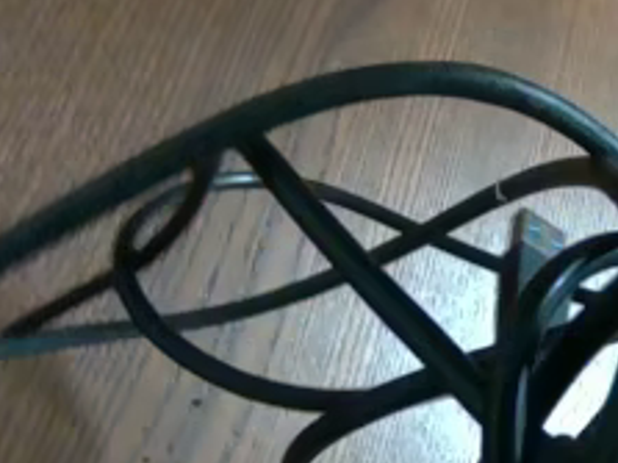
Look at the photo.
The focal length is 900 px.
Operator: what depth is the point at <42, 23> at
1. 125.8 centimetres
2. 73.5 centimetres
3. 42.9 centimetres
4. 25.1 centimetres
Robot: 4
Operator: Can you tell if the point at <203, 18> is closer to the camera than the point at <566, 48>?
1. No
2. Yes
Robot: 2
Operator: I'm wondering how far the point at <203, 18> is from the point at <31, 151>.
1. 6.5 centimetres
2. 4.2 centimetres
Robot: 1
Operator: What's the distance to the point at <295, 314> from the camera position?
1. 25.1 centimetres
2. 46.3 centimetres
Robot: 1
Operator: Tell me the distance between the camera and the point at <137, 281>.
1. 23.1 centimetres
2. 39.0 centimetres
Robot: 1
Operator: Estimate the distance from the camera to the point at <29, 59>.
1. 11.3 centimetres
2. 24.6 centimetres
Robot: 2
